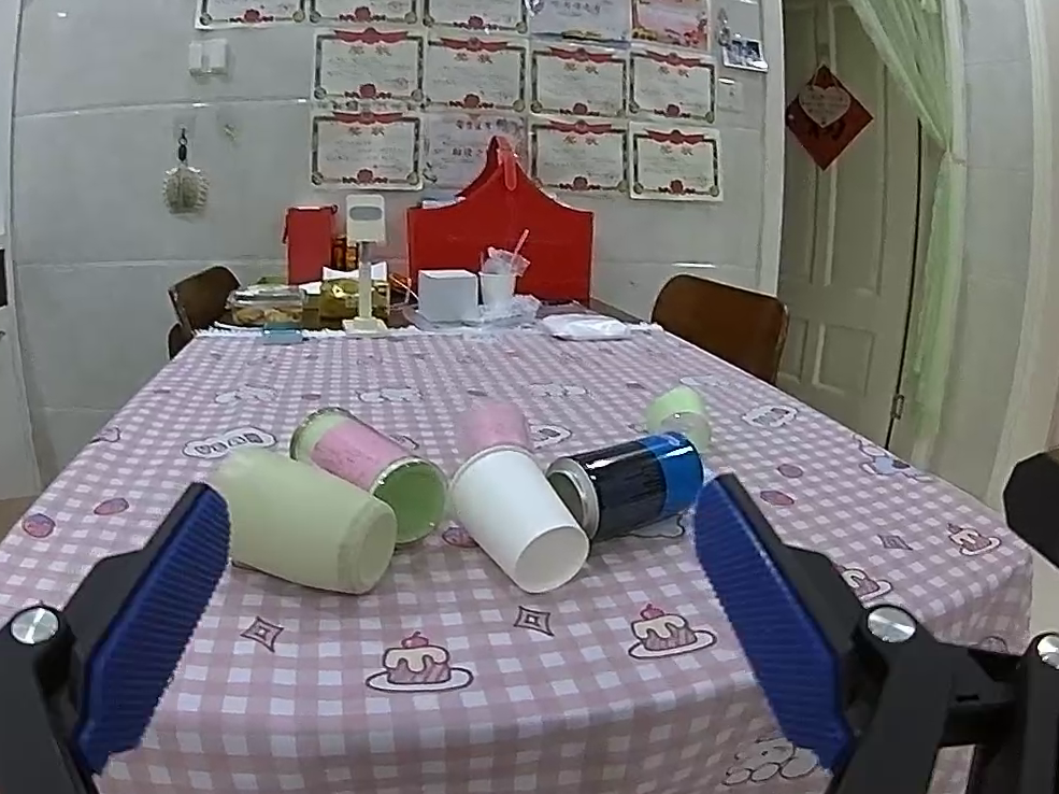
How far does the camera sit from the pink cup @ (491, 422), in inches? The pink cup @ (491, 422) sits 21.7 inches from the camera.
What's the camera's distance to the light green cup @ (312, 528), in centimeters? The z-distance from the camera to the light green cup @ (312, 528) is 36.3 centimeters.
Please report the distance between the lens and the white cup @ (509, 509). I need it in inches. The camera is separated from the white cup @ (509, 509) by 15.8 inches.
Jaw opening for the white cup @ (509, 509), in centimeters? A gripper closing on the white cup @ (509, 509) needs an opening of about 5.8 centimeters.
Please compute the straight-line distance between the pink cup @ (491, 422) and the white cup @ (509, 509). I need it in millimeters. Going straight from the pink cup @ (491, 422) to the white cup @ (509, 509) covers 153 millimeters.
